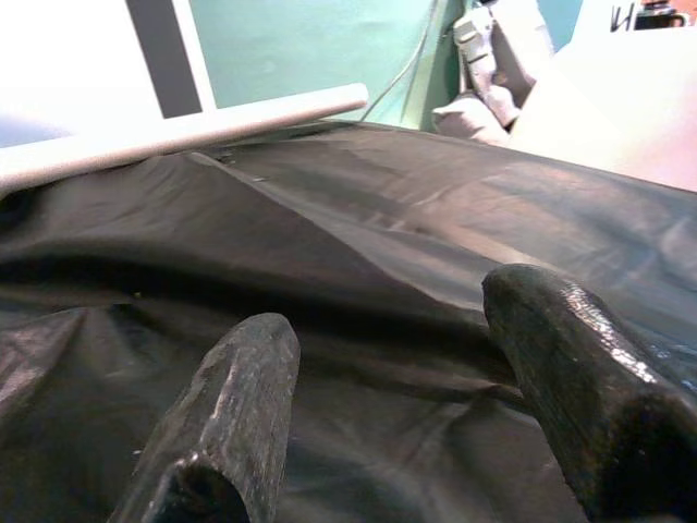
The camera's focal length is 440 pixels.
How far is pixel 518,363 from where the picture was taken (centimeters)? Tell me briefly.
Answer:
The depth of pixel 518,363 is 8.7 cm.
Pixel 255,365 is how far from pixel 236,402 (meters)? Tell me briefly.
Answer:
Going straight from pixel 236,402 to pixel 255,365 covers 0.010 m.
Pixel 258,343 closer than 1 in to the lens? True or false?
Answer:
False
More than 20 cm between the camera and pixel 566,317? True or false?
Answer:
False
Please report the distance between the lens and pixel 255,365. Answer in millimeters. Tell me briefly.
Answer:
Seen from the camera, pixel 255,365 lies at a depth of 75 mm.
